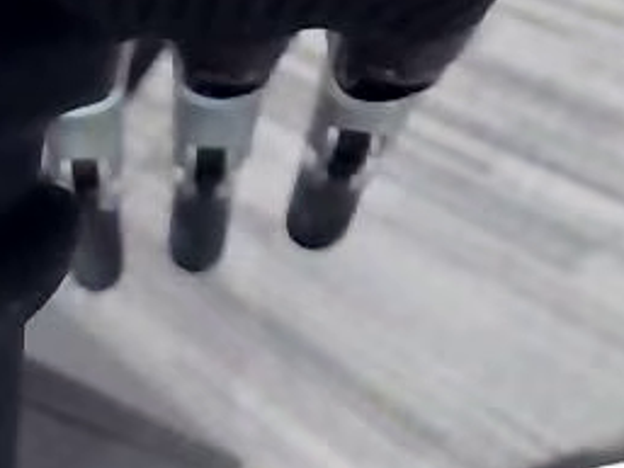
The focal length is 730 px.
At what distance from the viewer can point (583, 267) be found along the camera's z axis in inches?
25.71

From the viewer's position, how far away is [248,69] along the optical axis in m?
0.147

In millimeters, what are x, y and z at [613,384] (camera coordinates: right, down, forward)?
(226, 118, 613)

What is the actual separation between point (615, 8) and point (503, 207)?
196 mm

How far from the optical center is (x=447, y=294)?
668 mm

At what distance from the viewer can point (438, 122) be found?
73.3 cm

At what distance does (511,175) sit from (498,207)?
29mm

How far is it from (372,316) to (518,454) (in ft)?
0.537

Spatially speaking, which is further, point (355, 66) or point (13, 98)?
point (355, 66)

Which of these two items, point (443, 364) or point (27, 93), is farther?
point (443, 364)

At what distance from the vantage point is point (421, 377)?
25.40 inches

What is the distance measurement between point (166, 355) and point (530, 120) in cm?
38.5

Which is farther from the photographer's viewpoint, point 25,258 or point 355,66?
point 355,66

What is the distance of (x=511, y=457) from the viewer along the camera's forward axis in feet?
1.988

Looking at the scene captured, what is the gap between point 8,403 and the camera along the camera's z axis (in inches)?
2.40

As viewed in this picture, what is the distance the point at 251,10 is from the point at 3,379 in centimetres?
5.3

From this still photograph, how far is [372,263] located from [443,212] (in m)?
0.073

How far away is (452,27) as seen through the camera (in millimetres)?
106

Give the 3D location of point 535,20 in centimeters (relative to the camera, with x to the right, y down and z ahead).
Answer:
(18.9, -18.2, 75.0)

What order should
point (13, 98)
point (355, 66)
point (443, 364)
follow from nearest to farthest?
1. point (13, 98)
2. point (355, 66)
3. point (443, 364)

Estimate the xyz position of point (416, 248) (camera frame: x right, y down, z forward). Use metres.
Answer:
(0.089, 0.015, 0.691)

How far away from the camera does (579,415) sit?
608 mm

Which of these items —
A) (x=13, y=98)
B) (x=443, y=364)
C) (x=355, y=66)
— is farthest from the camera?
(x=443, y=364)
